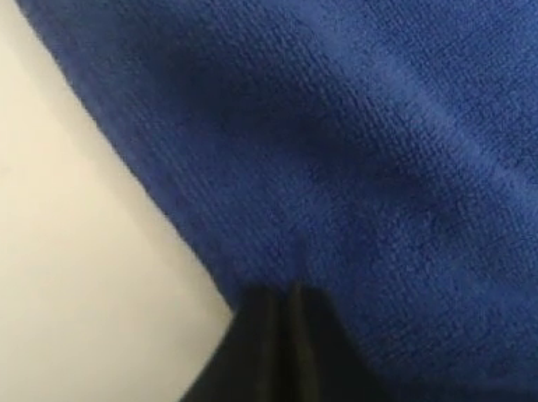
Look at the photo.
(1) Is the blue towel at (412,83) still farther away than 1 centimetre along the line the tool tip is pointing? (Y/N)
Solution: Y
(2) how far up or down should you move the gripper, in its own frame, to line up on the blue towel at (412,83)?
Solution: The up/down offset of the blue towel at (412,83) from the tool axis, in the gripper frame, is 3.9 cm up.
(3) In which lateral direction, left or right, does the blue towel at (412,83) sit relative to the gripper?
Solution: With the gripper as reference, the blue towel at (412,83) sits to the right.
